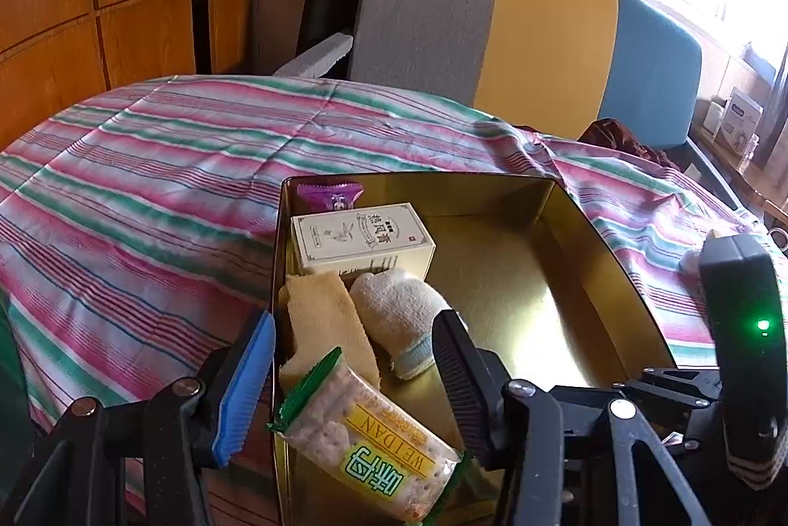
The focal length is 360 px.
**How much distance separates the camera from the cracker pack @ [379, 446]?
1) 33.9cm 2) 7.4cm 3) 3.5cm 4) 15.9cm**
4

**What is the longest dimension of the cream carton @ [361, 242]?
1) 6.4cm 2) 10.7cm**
2

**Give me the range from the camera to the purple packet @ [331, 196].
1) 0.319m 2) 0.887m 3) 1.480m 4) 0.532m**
1

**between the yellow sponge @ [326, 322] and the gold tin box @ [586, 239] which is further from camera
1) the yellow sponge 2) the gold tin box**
2

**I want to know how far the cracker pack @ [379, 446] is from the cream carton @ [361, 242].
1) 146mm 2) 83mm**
1

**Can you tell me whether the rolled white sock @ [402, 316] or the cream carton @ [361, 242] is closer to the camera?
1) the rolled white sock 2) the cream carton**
1

